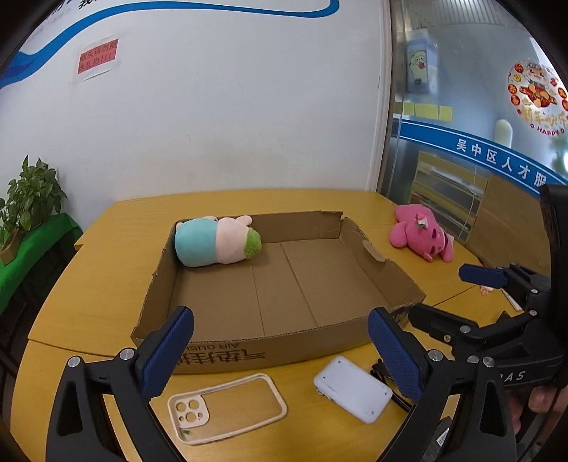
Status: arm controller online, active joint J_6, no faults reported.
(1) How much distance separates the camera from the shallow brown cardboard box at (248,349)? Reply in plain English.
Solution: The shallow brown cardboard box at (248,349) sits 24 centimetres from the camera.
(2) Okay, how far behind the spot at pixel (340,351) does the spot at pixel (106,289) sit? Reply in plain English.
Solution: Compared with the spot at pixel (340,351), the spot at pixel (106,289) is farther from the lens by 5 centimetres.
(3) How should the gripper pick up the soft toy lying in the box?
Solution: Close gently around its middle and lift it straight up so it clears the box walls.
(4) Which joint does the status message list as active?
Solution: J_6
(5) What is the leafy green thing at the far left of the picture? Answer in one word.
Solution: Plant
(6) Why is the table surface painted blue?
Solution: It isn't blue; it's yellow.
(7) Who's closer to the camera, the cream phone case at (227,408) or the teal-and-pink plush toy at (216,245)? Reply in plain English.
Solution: In the comparison between the cream phone case at (227,408) and the teal-and-pink plush toy at (216,245), the closer to the camera is the cream phone case.
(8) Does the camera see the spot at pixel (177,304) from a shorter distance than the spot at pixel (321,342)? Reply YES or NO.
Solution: NO.
